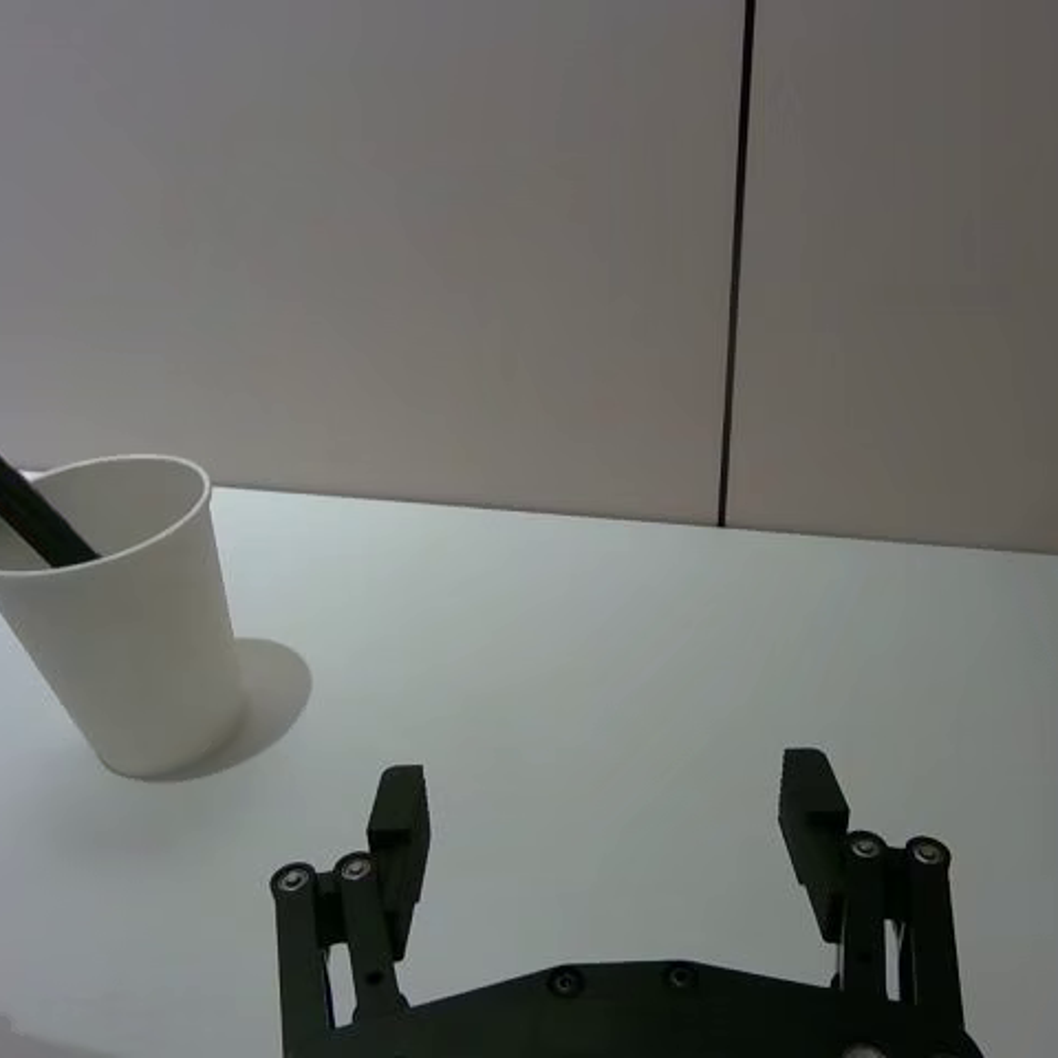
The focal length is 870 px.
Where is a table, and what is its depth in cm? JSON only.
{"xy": [765, 662], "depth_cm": 41.5}
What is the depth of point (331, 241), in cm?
46.3
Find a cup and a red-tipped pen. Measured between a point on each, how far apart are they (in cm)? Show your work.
Cup: at (106, 616), depth ≈ 30.7 cm
Red-tipped pen: at (5, 497), depth ≈ 32.5 cm
Gap across the image ≈ 6.5 cm
Depth gap = 32.5 - 30.7 = 1.8 cm
Distance = sqrt(gap across the image^2 + depth gap^2) = sqrt(6.5^2 + 1.8^2) = 6.7 cm
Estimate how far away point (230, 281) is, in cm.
48.6
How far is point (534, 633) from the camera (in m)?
0.436
